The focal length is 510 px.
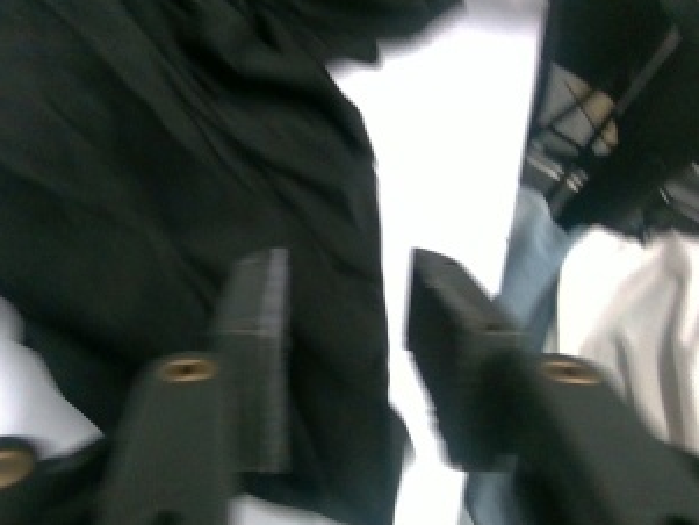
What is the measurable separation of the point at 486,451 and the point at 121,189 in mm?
160

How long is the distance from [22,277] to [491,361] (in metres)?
0.15

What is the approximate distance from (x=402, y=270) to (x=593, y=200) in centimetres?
39.0

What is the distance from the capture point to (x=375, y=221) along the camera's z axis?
22.6cm

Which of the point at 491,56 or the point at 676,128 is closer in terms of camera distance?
the point at 491,56

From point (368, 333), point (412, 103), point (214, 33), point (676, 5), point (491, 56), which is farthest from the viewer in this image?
point (676, 5)

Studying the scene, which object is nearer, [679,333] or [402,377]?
[402,377]

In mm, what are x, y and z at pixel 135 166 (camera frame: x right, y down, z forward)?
(-85, -38, 193)

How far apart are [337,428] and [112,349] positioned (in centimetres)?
7.9

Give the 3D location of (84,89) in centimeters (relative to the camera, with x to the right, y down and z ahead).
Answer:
(-10.9, -7.2, 19.7)

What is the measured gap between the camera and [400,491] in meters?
0.17

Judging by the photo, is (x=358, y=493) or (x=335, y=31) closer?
(x=358, y=493)

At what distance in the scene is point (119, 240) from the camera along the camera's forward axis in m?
0.17

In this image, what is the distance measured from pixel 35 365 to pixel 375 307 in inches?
4.73

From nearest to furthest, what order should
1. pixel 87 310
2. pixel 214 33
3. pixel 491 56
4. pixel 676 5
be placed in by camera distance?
pixel 87 310
pixel 214 33
pixel 491 56
pixel 676 5

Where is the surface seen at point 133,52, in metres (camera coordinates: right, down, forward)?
(-0.096, -0.094, 0.215)

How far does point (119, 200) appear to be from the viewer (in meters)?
0.18

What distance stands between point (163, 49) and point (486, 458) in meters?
0.22

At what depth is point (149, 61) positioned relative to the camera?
217 mm

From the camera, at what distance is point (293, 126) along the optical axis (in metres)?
0.23

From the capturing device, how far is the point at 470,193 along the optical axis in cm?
26.4

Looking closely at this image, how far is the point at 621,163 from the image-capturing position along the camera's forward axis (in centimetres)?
50.6

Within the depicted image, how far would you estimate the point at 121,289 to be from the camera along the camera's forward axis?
0.531ft
